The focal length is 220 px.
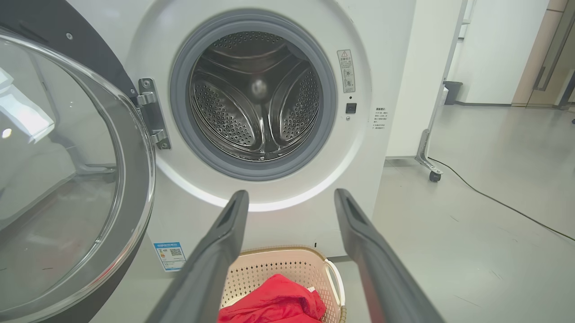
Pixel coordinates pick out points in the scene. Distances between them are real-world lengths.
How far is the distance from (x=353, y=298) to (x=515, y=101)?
10.987ft

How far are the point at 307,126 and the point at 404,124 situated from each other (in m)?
0.881

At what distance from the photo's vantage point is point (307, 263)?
51.4cm

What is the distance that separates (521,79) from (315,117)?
10.823ft

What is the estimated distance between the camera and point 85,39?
0.833 feet

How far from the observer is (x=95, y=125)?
10.33 inches

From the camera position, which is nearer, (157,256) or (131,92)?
(131,92)

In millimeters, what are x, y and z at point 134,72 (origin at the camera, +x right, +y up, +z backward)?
(-270, 175, -373)

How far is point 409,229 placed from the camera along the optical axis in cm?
84.2

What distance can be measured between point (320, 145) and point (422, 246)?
0.599 metres

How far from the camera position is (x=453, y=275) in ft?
2.238

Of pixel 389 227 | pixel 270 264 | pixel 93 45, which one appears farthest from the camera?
pixel 389 227

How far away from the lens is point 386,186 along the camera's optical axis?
109.8 cm

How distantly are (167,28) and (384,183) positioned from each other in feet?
3.530

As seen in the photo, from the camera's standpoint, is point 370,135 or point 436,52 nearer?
point 370,135

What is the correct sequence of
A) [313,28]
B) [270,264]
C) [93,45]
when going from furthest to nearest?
[270,264]
[313,28]
[93,45]

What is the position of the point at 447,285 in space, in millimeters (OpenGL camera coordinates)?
(481, -347, -642)

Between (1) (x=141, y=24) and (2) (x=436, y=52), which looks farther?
(2) (x=436, y=52)

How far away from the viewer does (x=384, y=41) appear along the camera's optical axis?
39.0 centimetres

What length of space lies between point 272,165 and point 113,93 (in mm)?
312

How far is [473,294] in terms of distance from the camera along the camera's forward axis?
2.065 feet

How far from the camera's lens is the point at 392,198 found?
1.013 metres

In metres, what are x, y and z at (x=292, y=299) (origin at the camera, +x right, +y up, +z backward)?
(0.009, -0.271, -0.457)
